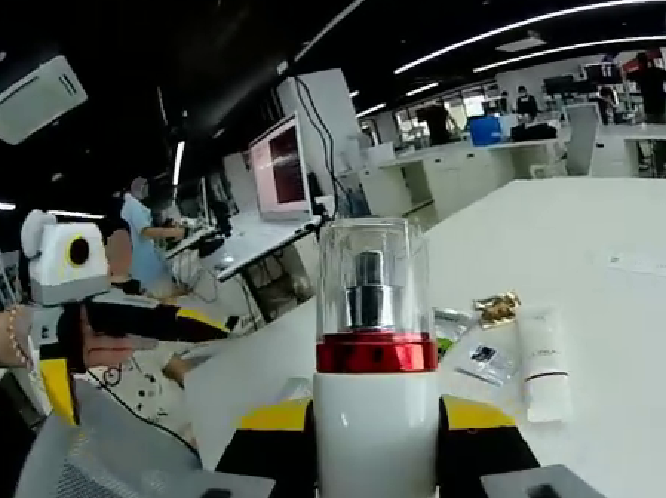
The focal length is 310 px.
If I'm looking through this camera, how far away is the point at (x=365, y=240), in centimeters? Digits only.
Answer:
10
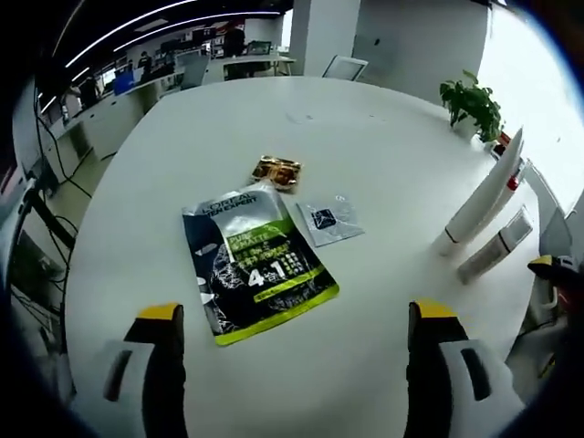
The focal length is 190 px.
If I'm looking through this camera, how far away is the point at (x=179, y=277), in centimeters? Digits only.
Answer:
16
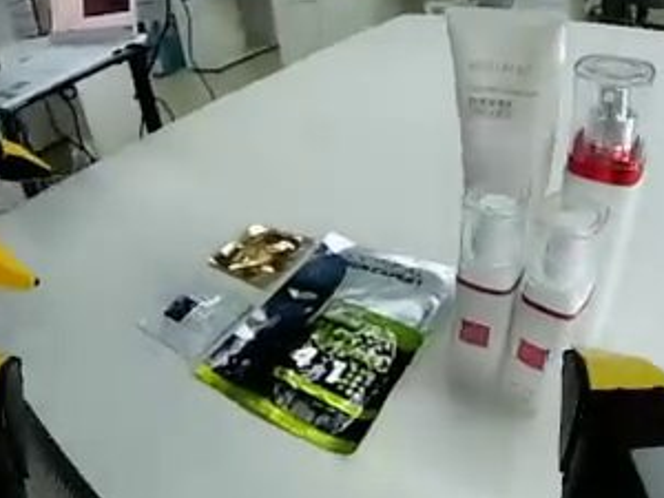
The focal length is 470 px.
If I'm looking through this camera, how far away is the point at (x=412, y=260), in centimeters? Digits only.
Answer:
35
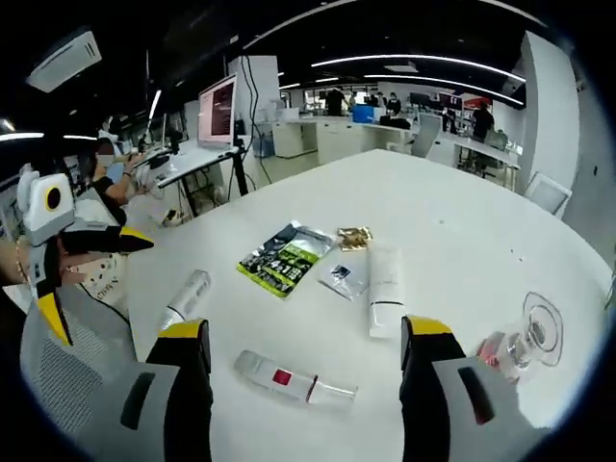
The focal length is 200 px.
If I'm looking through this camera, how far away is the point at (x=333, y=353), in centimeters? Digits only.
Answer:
20
